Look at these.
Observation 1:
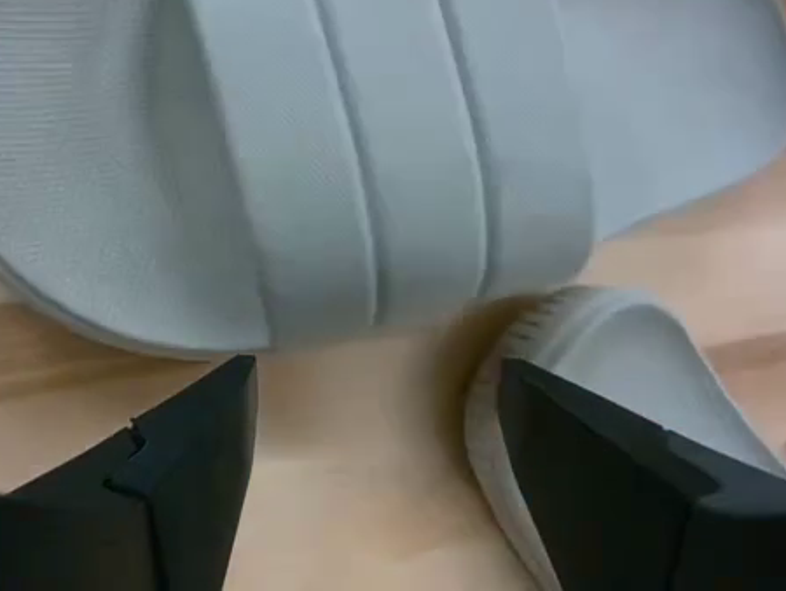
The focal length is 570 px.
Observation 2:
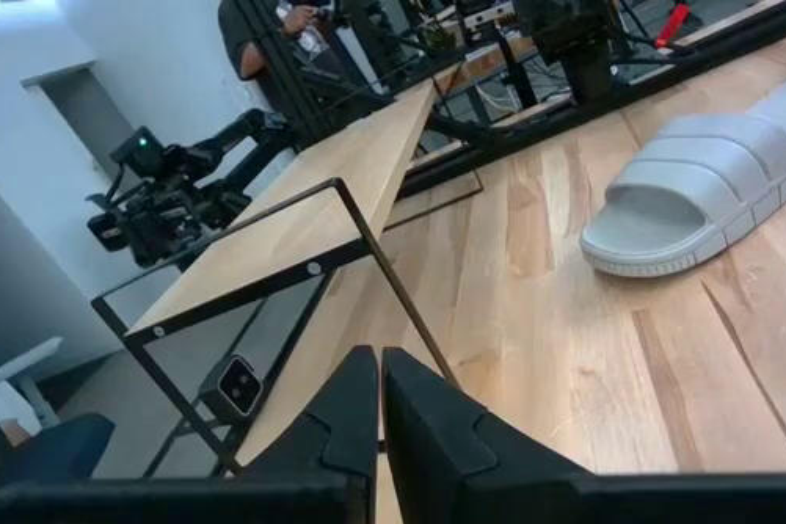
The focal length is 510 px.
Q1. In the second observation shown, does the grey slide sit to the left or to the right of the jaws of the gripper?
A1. Right

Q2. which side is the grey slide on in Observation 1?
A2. Left

